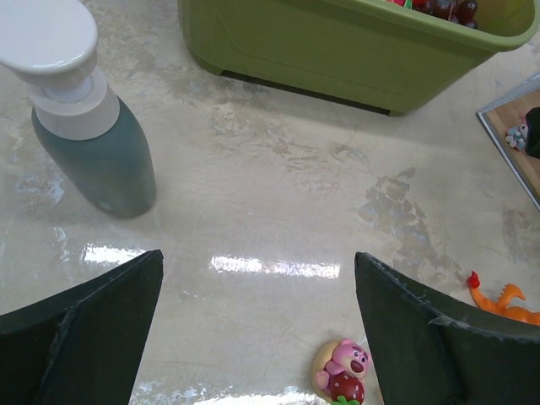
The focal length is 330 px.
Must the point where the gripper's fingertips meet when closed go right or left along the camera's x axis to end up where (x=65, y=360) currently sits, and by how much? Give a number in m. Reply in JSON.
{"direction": "left", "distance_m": 0.043}

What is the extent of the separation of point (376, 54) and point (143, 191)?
0.269 meters

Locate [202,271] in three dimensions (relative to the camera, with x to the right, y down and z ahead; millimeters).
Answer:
(-74, 67, 334)

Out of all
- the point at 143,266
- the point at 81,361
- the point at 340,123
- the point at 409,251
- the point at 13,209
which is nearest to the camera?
the point at 81,361

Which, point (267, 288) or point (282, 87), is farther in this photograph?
point (282, 87)

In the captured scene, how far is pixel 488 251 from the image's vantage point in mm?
438

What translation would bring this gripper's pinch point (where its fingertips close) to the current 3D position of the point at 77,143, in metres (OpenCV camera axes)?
(-0.115, -0.063, 0.054)

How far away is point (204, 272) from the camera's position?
33.4 centimetres

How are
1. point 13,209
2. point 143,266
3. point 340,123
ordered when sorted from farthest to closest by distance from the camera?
point 340,123 → point 13,209 → point 143,266

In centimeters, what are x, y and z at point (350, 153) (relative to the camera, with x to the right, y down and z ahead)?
(9.7, -6.6, 42.6)

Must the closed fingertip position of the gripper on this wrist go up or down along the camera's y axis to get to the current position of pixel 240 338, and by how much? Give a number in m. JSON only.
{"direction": "down", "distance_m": 0.108}

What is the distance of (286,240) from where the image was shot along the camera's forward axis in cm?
36.8

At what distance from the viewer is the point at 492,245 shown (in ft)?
1.456

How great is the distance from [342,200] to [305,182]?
0.167 feet

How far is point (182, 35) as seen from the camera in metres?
0.412

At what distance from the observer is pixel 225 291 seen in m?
0.334

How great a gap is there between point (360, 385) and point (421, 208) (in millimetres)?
239

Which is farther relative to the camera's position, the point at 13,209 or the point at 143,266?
the point at 13,209

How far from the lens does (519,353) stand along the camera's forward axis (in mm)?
49

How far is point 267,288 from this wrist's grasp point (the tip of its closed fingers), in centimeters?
20.8

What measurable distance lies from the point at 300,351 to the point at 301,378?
25 mm

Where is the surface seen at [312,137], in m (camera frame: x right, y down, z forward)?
(0.047, -0.087, 0.419)

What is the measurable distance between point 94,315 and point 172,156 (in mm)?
291

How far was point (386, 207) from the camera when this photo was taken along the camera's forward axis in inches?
16.40

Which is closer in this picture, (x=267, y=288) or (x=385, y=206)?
(x=267, y=288)

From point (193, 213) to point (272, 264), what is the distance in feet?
0.331

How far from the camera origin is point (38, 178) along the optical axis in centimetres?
31.9
